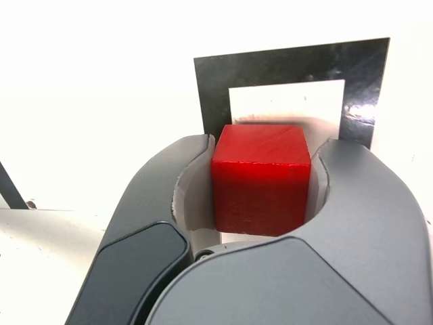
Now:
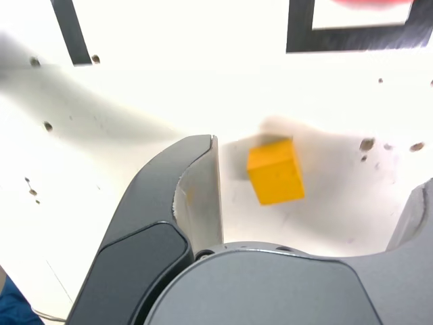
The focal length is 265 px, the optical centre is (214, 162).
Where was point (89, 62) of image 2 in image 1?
[26, 207]
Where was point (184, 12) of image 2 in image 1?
[108, 173]
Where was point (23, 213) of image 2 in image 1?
out of view
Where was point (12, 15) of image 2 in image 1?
out of view
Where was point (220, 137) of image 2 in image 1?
hidden
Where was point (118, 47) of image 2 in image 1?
[50, 197]
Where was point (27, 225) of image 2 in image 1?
out of view
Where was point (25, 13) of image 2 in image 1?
out of view
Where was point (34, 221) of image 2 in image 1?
out of view
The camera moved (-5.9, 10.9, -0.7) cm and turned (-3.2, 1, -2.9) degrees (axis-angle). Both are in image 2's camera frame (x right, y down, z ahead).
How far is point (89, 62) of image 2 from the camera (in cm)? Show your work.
Same point in image 1: (26, 207)
Lens distortion: small
Corrected for the turn = (26, 207) rotated by (3.2, -1, 2.9) degrees = (19, 183)
Shift in y = 183 − 62 = 121 px
Pixels from centre = 183 − 162 = 21 px
Depth = (focal length × move down − pixels from centre × move ahead) / shift = (265 × 10.9 − 21 × (-0.7)) / 121 = (2888.5 − (-14.7)) / 121 = 2903.2 / 121 = 24.0 cm
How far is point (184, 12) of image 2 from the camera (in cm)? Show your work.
Same point in image 1: (108, 173)
Lens distortion: small
Corrected for the turn = (108, 173) rotated by (3.2, -1, 2.9) degrees = (103, 153)
Shift in y = 153 − 12 = 141 px
Pixels from centre = 153 − 162 = -9 px
Depth = (focal length × move down − pixels from centre × move ahead) / shift = (265 × 10.9 − (-9) × (-0.7)) / 141 = (2888.5 − 6.3) / 141 = 2882.2 / 141 = 20.4 cm
